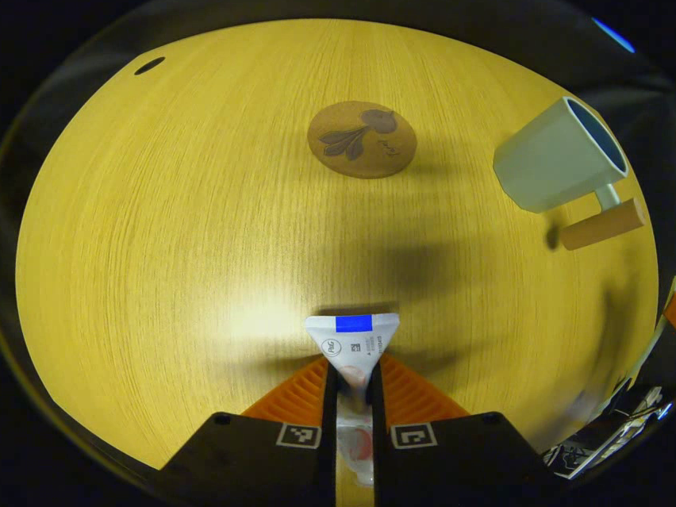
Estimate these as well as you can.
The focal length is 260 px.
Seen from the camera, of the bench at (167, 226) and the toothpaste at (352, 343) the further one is the bench.
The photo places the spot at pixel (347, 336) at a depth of 12.1 centimeters.
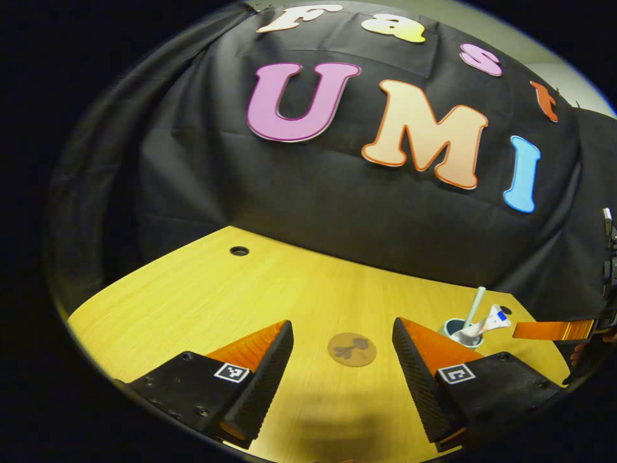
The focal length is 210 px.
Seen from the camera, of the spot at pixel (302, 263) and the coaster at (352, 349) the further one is the spot at pixel (302, 263).
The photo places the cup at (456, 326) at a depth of 22.7 centimeters.
